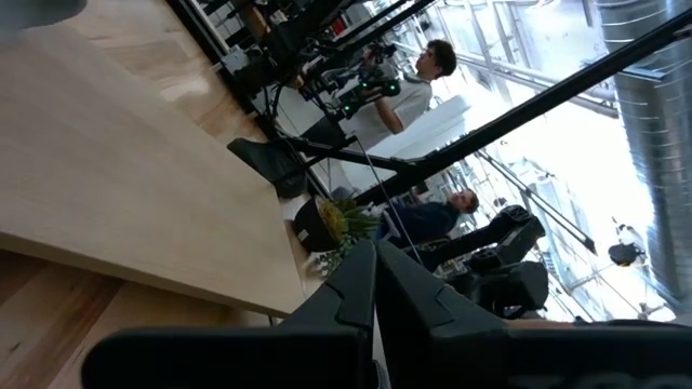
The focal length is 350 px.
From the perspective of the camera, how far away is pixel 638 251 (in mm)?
3468

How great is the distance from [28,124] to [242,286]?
0.188m

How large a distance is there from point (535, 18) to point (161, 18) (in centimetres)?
395.1

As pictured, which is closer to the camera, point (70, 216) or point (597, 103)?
point (70, 216)

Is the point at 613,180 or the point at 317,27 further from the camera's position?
the point at 613,180

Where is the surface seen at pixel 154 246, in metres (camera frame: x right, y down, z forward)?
(-0.133, 0.034, 0.239)

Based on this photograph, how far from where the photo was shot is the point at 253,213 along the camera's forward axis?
1.310 ft

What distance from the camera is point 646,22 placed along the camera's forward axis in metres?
2.103

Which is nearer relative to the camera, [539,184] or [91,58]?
[91,58]

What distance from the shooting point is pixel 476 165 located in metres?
4.526

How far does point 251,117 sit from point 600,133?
3753mm

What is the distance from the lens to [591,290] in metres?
4.134

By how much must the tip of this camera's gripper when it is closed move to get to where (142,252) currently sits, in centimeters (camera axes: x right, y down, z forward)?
(-14.4, 1.7, 11.7)

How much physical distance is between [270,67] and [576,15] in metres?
3.457

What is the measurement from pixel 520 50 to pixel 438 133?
4.102ft

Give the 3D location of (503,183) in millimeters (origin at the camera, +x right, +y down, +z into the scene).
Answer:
(2015, -191, 4534)

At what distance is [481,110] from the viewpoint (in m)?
4.127

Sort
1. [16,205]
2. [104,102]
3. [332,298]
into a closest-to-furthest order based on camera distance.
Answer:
[332,298], [16,205], [104,102]

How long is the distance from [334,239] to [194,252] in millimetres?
322

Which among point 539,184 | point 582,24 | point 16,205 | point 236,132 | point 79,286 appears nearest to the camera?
point 16,205

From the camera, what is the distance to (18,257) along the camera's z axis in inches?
8.15

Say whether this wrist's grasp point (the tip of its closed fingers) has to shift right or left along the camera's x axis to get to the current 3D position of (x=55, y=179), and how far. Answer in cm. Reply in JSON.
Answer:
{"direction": "left", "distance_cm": 17.5}

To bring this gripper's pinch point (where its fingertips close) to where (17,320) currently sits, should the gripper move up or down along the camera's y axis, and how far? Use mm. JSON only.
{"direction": "down", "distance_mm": 49}

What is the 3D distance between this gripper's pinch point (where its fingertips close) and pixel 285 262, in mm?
318

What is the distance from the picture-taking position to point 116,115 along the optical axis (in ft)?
0.872

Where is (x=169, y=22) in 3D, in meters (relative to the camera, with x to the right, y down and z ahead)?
(-0.307, -0.302, 0.596)

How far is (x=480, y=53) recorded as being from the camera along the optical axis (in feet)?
13.858
